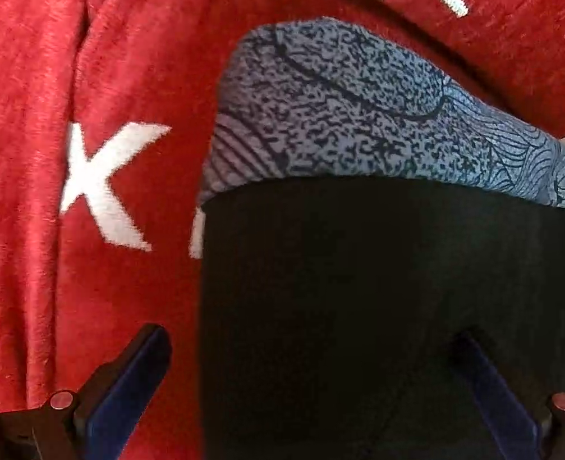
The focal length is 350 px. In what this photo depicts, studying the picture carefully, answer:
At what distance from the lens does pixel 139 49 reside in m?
0.13

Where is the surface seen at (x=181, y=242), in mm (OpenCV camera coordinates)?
(-39, 5, 132)

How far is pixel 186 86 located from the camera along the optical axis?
0.13 m

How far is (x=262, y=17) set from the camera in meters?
0.14

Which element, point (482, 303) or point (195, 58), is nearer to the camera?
point (482, 303)

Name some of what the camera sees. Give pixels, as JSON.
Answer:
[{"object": "blue-grey patterned waistband", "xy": [366, 115]}]

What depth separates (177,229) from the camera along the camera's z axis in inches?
5.18

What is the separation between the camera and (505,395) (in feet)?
0.22

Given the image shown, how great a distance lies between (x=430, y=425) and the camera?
0.10 m

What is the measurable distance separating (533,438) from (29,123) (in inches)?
7.76

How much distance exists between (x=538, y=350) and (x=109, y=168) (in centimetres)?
19.8

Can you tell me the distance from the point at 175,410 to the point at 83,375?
43 millimetres

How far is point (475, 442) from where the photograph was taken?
10.2cm

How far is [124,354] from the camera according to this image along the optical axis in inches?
3.52

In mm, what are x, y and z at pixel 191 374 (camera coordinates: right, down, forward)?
(-38, 58, 129)

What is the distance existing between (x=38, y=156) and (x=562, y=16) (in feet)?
0.85
